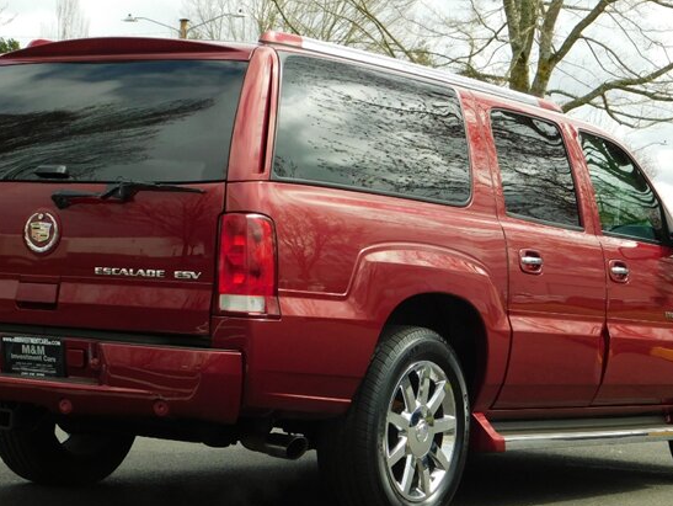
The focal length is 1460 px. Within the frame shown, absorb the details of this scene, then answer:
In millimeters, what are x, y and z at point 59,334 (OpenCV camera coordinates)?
(-1082, 317, 5709)

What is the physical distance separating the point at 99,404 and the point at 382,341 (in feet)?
3.97

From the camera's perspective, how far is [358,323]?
580cm

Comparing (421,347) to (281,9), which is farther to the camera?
(281,9)

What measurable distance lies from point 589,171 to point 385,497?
253 cm

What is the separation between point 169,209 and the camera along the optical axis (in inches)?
220

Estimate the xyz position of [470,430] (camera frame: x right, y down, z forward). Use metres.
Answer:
(0.61, 0.81, 6.70)

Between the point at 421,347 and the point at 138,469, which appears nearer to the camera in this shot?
the point at 421,347

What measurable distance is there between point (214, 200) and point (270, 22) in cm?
1901

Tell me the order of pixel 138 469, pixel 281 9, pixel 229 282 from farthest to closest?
pixel 281 9 → pixel 138 469 → pixel 229 282

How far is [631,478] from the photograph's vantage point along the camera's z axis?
8.64 meters

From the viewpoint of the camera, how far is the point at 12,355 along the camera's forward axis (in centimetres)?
578

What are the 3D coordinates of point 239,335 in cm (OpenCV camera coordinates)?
(-36, 31, 545)

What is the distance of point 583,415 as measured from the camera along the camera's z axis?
7.57 meters

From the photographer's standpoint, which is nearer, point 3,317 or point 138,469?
point 3,317

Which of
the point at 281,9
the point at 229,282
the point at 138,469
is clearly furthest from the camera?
the point at 281,9

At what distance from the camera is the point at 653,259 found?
25.8 ft

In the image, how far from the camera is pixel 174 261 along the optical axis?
555cm

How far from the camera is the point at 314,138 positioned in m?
5.90

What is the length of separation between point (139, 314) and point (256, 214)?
23.3 inches

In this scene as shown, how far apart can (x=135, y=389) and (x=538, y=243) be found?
2310 mm

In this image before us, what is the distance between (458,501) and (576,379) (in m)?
0.84

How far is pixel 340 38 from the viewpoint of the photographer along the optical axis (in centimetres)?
2399
